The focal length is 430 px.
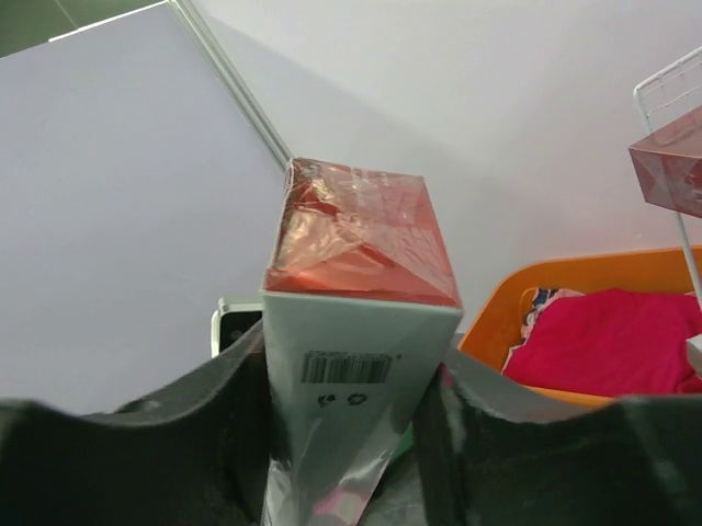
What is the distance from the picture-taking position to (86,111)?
78.0 centimetres

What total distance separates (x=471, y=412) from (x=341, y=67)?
2.542 feet

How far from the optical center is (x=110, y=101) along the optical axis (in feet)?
2.647

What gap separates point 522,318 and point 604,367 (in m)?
0.211

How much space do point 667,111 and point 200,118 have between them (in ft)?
2.784

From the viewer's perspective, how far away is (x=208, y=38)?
905 millimetres

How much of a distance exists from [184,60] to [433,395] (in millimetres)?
1000

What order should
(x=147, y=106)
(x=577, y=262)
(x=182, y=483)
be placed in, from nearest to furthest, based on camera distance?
(x=182, y=483)
(x=577, y=262)
(x=147, y=106)

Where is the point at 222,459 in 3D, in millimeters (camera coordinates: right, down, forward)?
(-23, 35, 76)

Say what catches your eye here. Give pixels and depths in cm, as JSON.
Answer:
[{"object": "box", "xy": [351, 329], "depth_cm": 8.4}]

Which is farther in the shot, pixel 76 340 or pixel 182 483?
pixel 76 340

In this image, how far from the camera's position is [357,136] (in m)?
0.826

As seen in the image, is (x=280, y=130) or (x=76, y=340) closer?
(x=76, y=340)

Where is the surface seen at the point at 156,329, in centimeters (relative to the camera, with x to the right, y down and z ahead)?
(-36.0, 12.2, 79.7)

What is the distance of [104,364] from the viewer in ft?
2.434

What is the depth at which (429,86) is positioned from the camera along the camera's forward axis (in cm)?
67.0

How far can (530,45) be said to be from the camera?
21.55 inches

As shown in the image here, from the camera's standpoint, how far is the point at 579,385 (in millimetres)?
555
